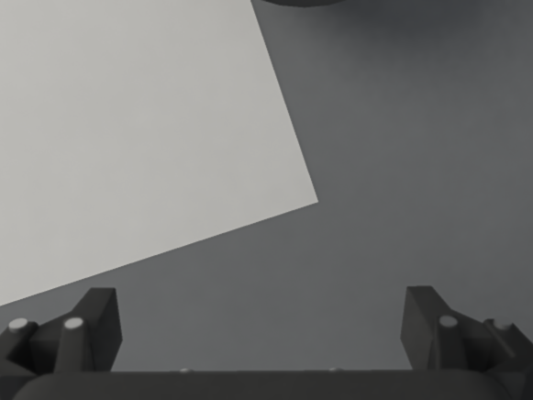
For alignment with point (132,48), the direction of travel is left.
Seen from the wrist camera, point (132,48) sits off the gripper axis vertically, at seven centimetres up.
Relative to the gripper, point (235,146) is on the left.
